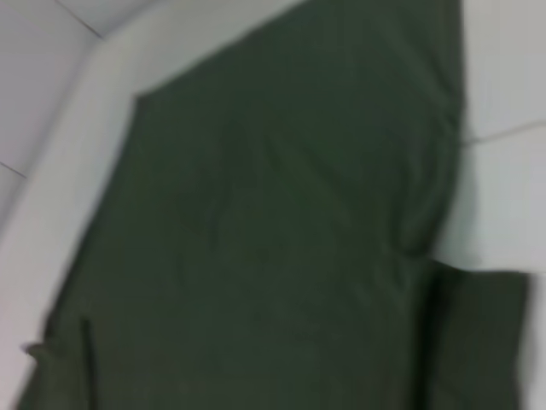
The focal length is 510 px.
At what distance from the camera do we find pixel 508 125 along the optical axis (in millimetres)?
369

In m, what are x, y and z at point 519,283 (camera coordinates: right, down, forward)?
(0.140, 0.044, 0.304)

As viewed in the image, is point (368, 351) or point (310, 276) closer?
point (368, 351)

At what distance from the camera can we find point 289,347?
388 millimetres

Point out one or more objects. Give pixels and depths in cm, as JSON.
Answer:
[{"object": "shirt", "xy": [273, 239], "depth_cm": 46.3}]

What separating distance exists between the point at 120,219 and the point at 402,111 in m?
0.399

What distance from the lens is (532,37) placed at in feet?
1.302

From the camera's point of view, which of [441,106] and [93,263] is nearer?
[441,106]

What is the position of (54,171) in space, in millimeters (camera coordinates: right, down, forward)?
(-402, -64, 939)

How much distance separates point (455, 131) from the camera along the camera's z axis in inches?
15.40

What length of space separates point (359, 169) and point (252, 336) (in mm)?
165

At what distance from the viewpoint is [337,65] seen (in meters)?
0.541

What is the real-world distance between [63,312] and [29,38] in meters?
0.673

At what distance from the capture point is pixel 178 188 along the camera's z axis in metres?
0.621

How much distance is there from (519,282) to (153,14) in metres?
0.929

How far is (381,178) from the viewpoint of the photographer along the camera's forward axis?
0.418 m

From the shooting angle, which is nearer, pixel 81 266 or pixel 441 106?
pixel 441 106

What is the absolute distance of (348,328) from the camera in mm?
364
